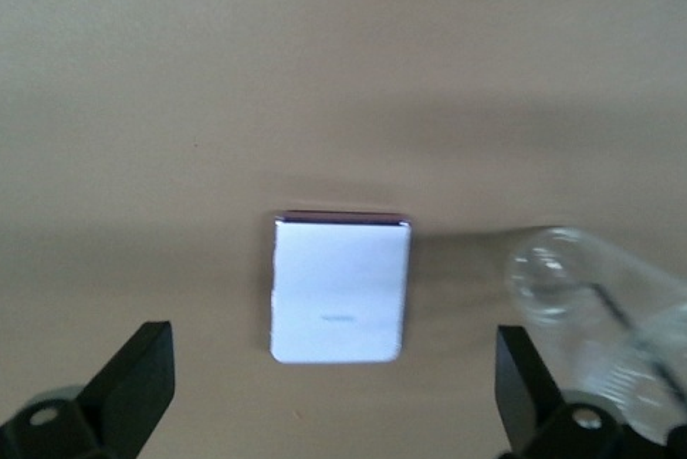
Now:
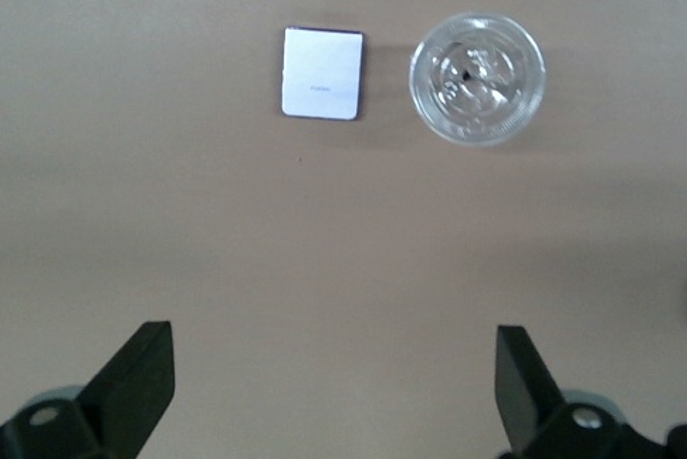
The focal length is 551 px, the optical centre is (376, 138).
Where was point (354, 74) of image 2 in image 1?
[394, 290]
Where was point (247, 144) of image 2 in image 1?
[209, 401]
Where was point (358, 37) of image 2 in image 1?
[401, 230]
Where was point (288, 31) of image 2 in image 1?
[283, 226]
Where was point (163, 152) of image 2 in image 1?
hidden
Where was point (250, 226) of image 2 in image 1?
out of view
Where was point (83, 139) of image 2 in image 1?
out of view
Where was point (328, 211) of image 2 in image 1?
out of view
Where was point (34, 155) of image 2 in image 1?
out of view
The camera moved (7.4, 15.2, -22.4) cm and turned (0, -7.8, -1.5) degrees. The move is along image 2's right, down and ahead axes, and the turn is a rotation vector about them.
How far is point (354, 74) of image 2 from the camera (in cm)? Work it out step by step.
Same point in image 1: (394, 290)
Lens distortion: small
Without the rotation = (394, 290) rotated by (0, 7.8, 1.5) degrees = (466, 293)
Disparity in y = 293 - 74 = 219 px
Pixels from centre = 293 - 138 = 155 px
Depth = (focal length × move down - pixels from centre × move ahead) / disparity = (551 × 15.2 - 155 × (-22.4)) / 219 = (8375.2 - (-3472)) / 219 = 11847.2 / 219 = 54.1 cm
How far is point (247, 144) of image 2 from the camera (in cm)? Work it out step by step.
Same point in image 1: (209, 401)
Lens distortion: small
Without the rotation = (209, 401) rotated by (0, 7.8, 1.5) degrees = (282, 389)
Disparity in y = 389 - 144 = 245 px
Pixels from centre = 389 - 138 = 251 px
Depth = (focal length × move down - pixels from centre × move ahead) / disparity = (551 × 15.2 - 251 × (-22.4)) / 245 = (8375.2 - (-5622.4)) / 245 = 13997.6 / 245 = 57.1 cm
